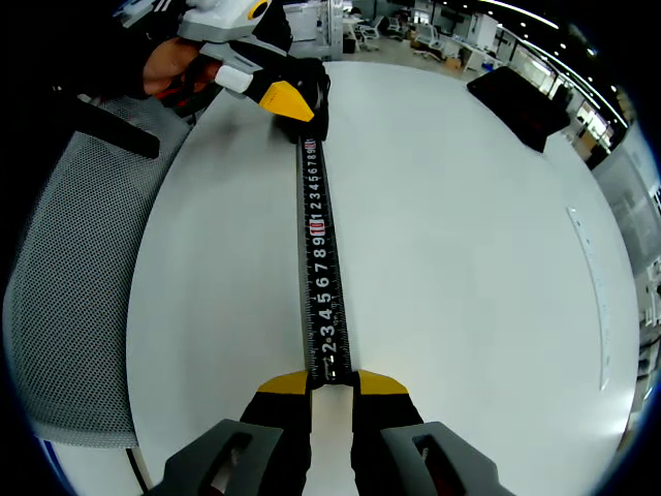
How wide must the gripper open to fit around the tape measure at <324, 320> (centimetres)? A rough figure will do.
2 centimetres

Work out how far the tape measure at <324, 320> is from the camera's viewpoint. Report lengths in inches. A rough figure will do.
5 inches

